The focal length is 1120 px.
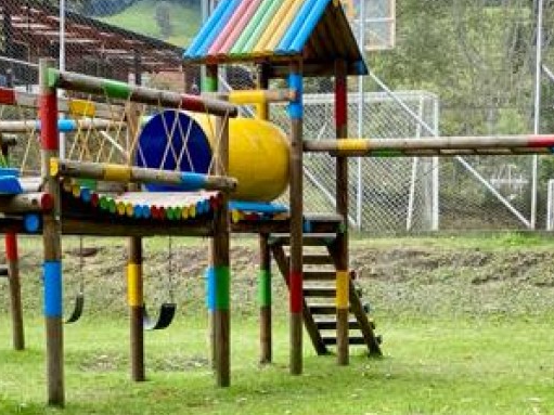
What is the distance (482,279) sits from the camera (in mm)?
13298

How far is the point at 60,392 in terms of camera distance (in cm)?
666

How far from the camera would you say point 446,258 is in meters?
13.9

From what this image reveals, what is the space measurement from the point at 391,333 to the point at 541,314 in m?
1.97

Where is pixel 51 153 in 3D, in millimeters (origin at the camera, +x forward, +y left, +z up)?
(6553, 1257, 290)

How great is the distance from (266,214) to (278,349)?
7.62 ft

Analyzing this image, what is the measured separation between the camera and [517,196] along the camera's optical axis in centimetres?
1466

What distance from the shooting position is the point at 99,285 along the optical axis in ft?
47.0

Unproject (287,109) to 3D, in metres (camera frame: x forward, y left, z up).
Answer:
(8.80, -0.10, 0.74)

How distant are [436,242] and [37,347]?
19.3ft

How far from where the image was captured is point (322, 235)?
8.94 metres

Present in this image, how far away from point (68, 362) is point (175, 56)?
27.7 ft

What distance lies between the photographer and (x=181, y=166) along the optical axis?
305 inches

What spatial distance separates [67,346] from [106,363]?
1338 millimetres

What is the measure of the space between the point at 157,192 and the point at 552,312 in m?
5.95

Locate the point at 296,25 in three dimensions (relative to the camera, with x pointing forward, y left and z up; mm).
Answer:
(8725, -166, 1368)

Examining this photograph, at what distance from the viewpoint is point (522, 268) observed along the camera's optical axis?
13.3 meters

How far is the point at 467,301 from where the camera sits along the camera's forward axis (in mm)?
12865
